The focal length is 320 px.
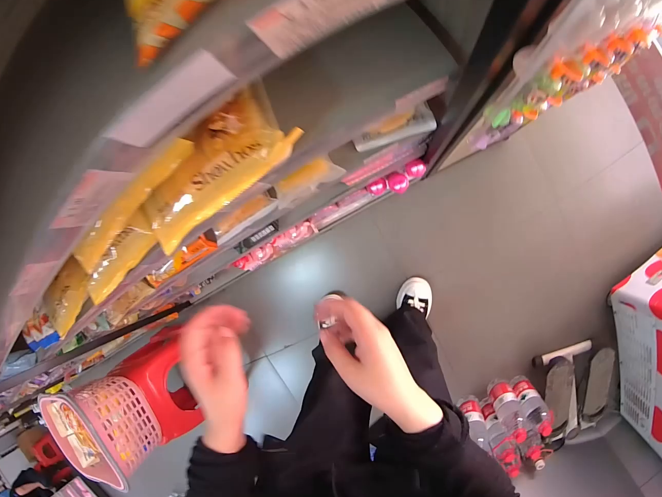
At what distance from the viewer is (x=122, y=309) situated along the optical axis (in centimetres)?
51.9

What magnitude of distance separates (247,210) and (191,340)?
248 millimetres

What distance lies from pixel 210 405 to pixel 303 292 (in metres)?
0.993

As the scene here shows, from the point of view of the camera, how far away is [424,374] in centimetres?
60.8

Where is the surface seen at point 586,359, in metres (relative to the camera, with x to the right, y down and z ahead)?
(1.031, 0.444, 0.901)

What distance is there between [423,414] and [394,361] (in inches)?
2.37

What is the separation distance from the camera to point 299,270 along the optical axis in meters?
1.269

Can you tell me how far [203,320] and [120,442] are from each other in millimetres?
702

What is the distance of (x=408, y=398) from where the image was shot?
260mm

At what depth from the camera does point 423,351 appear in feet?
2.190

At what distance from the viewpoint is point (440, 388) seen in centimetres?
60.0

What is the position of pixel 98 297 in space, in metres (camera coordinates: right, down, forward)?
(-0.294, 0.061, 0.316)

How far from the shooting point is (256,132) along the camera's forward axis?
0.775 feet

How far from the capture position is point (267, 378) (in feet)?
4.030

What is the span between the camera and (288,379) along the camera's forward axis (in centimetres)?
121.0

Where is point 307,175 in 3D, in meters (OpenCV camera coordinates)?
(-0.033, -0.102, 0.431)
